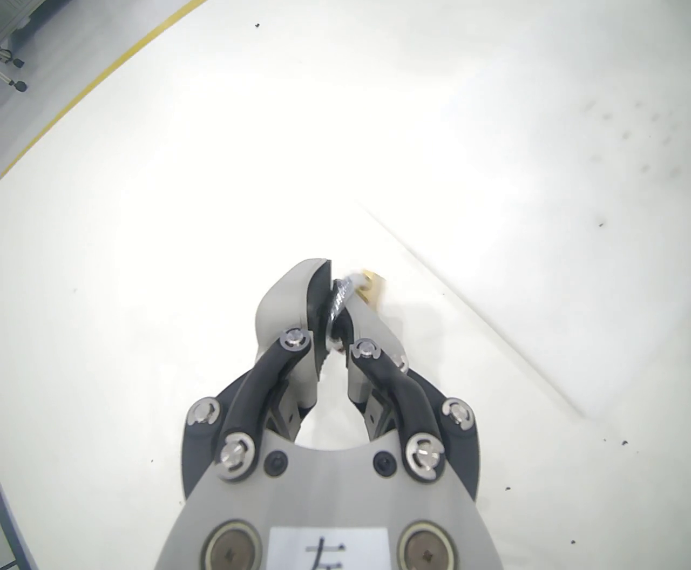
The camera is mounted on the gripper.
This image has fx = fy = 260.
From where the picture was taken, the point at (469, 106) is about 17.0 cm away.
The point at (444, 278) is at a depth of 16.1 cm.
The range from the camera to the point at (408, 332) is 16.0 cm.
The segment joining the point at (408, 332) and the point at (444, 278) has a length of 4.0 cm.
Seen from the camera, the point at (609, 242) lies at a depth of 14.9 cm.
